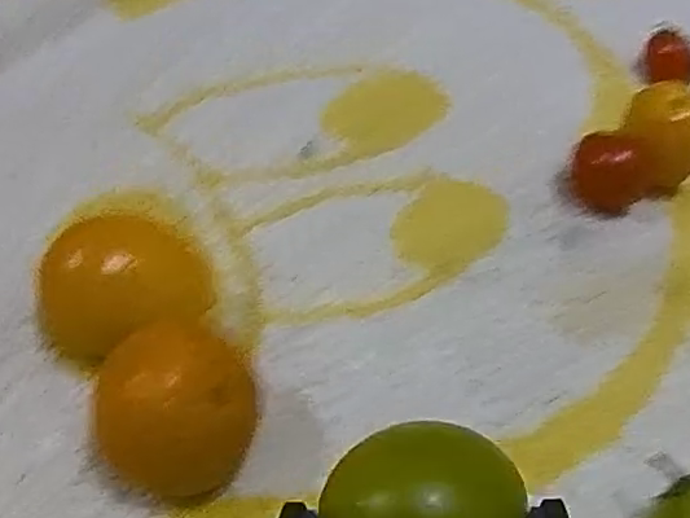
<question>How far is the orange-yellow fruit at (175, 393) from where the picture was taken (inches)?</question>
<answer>About 6.2 in</answer>
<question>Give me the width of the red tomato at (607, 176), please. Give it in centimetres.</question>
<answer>About 2.9 cm</answer>
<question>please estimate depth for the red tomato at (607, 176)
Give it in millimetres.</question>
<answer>About 260 mm</answer>
